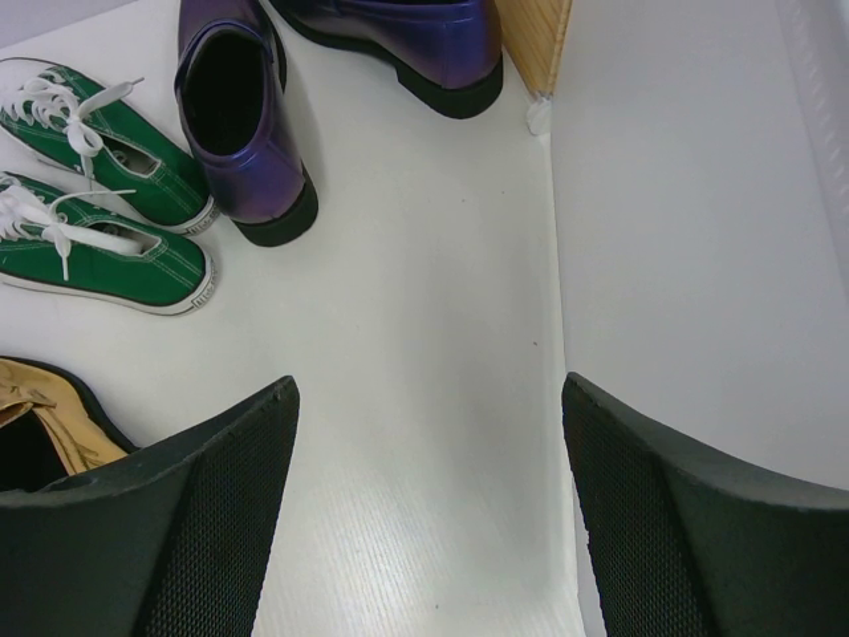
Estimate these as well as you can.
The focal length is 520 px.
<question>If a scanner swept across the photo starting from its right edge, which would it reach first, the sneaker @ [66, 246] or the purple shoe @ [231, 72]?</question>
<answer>the purple shoe</answer>
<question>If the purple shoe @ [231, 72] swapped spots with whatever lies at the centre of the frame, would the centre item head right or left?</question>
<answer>left</answer>
